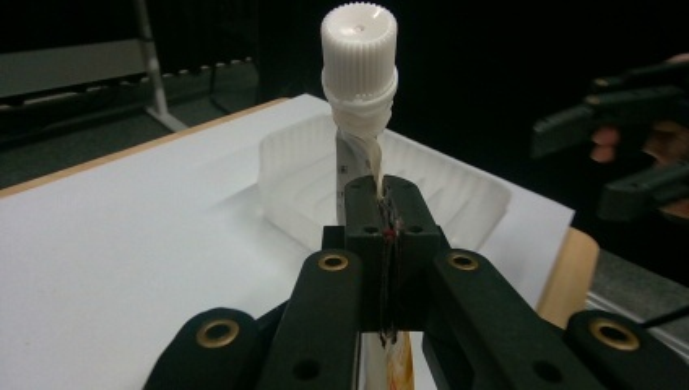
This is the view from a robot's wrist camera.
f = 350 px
Input: Depth of the point at (442, 98) from the viewer?
Output: Approximately 105.3 centimeters.
Input: how far between the pouch at pixel (358, 153) and the point at (151, 335)
Output: I'd say 27.1 centimeters.
Input: At what distance from the camera does the pouch at pixel (358, 153) appear?
Output: It's roughly 10.0 centimeters from the lens.
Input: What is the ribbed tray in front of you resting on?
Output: The tray is resting on a large white sheet on the table.
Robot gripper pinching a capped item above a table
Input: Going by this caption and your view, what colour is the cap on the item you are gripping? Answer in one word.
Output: White
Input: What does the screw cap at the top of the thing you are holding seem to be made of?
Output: Hard plastic
